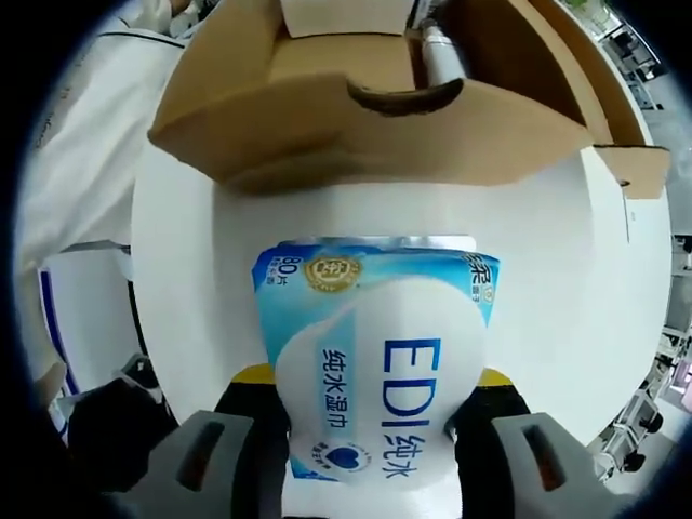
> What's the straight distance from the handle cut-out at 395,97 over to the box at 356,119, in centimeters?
Roughly 1.3cm
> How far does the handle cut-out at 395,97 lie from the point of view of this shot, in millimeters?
Roughly 50mm
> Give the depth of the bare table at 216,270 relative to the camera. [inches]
Roughly 5.1in
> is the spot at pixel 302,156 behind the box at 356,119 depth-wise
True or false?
True
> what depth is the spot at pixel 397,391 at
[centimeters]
Roughly 6.1cm
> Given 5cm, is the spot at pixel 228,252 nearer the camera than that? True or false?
False
